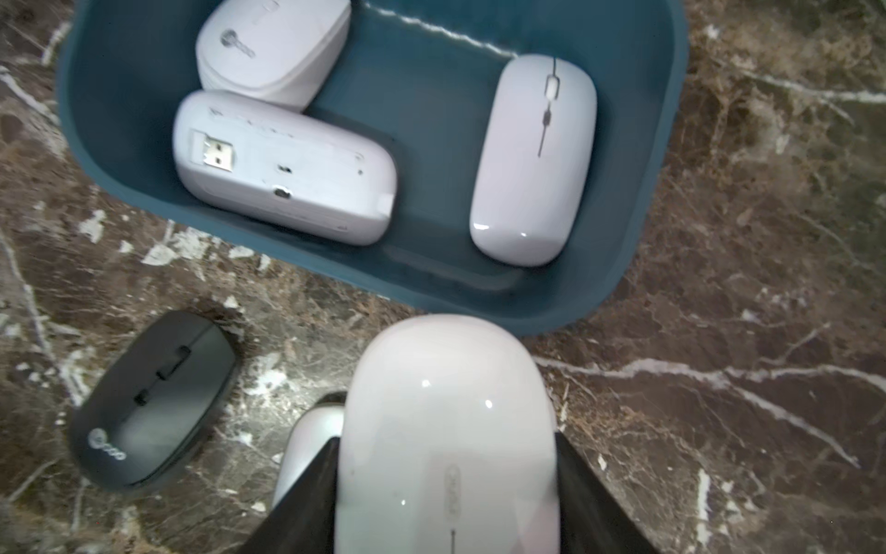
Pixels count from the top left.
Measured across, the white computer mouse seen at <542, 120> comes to 57 mm.
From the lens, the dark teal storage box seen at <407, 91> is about 190 mm away.
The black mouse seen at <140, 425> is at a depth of 158 mm.
